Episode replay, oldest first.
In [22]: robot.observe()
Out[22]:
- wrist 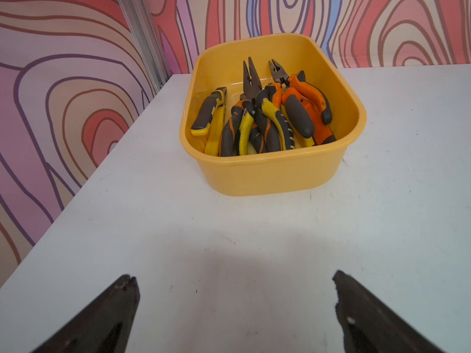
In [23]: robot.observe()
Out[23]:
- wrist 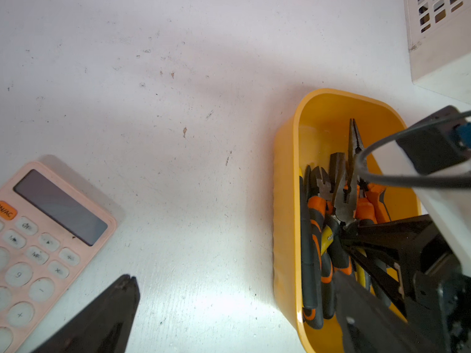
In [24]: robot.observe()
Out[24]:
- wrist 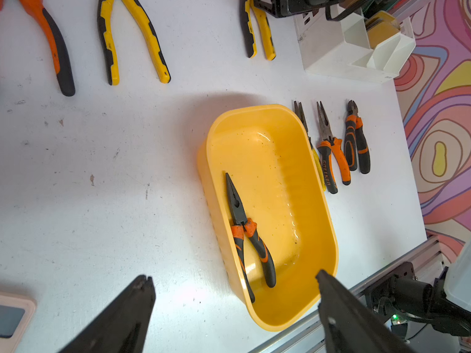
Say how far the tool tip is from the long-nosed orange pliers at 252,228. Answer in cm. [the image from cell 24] 19 cm
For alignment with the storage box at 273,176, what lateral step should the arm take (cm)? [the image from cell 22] 4 cm right
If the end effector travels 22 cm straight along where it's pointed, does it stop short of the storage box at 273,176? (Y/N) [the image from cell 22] N
